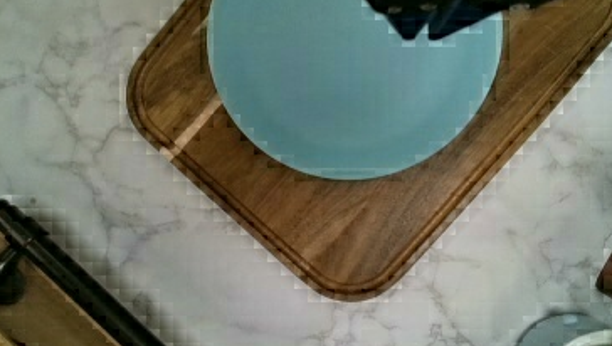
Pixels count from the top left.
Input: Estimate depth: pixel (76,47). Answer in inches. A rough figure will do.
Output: ~20 in.
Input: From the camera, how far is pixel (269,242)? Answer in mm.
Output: ~480 mm.
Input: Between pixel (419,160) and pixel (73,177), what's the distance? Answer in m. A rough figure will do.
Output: ~0.33 m.
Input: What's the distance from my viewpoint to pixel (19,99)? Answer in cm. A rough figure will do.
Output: ~53 cm.
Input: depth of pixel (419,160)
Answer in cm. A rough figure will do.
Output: ~43 cm.
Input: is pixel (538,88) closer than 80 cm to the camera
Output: Yes.
